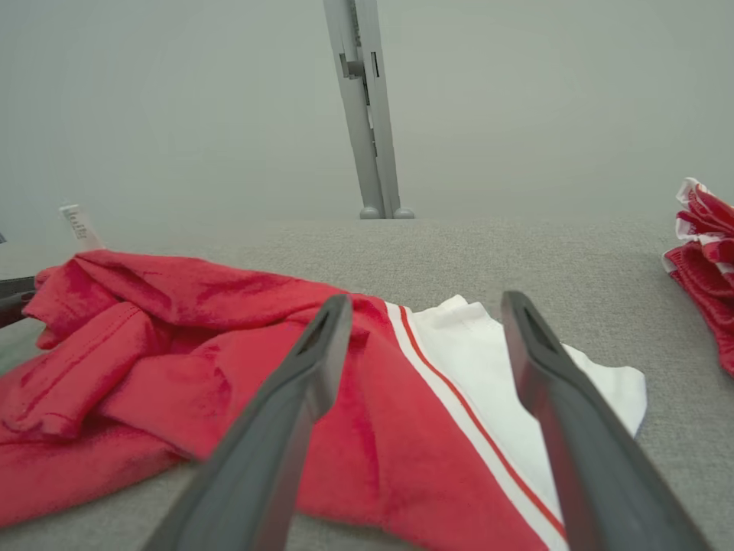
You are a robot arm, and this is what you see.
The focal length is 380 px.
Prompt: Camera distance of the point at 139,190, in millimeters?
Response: 866mm from the camera.

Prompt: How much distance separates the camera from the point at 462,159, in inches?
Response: 25.0in, roughly.

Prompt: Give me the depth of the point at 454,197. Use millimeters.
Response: That's 678mm.

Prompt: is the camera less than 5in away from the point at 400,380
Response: Nope.

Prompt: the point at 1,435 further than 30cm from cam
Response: Nope.

